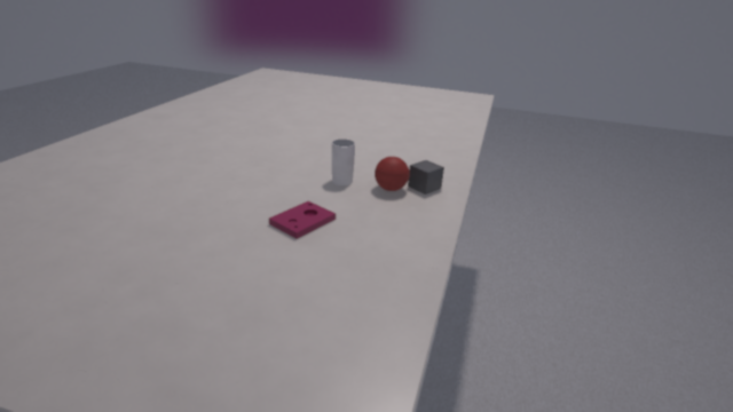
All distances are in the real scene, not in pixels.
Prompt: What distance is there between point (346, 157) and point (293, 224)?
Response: 218mm

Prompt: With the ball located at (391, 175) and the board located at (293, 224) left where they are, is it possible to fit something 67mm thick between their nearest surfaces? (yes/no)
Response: Yes

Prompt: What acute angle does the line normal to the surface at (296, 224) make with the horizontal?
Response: 87°

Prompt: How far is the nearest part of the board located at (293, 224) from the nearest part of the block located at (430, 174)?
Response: 212mm

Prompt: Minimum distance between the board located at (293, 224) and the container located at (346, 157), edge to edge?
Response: 114mm

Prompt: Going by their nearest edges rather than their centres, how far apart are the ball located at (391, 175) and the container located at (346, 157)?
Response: 47mm

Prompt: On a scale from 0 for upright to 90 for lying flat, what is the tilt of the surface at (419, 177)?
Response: 0°

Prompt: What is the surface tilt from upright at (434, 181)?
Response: 0°

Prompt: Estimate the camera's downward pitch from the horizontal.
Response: 27°

